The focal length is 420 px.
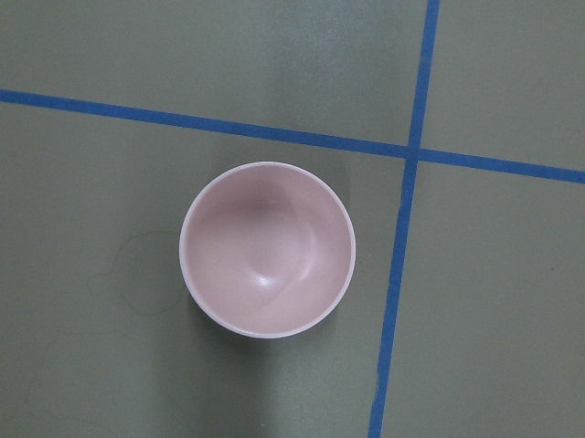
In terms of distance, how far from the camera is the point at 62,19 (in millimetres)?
351

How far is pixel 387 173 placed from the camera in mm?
350

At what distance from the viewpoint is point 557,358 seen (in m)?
0.346

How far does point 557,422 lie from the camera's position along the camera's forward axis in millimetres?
346

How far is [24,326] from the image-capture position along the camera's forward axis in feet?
1.144

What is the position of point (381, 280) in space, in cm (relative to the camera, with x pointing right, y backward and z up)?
(7.4, -34.9, -5.2)

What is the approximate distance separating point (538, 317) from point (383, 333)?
129 mm

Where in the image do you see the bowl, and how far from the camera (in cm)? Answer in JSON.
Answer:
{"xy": [265, 251], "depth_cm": 34.8}

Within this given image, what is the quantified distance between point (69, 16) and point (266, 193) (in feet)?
0.732

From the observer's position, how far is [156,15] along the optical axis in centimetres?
35.1

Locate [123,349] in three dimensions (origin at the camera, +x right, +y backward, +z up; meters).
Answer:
(-0.140, -0.348, -0.110)

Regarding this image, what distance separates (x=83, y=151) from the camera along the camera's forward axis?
0.350 m

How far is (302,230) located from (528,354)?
0.213 meters

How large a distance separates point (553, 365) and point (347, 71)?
0.974 ft

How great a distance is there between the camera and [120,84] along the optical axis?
0.351 meters
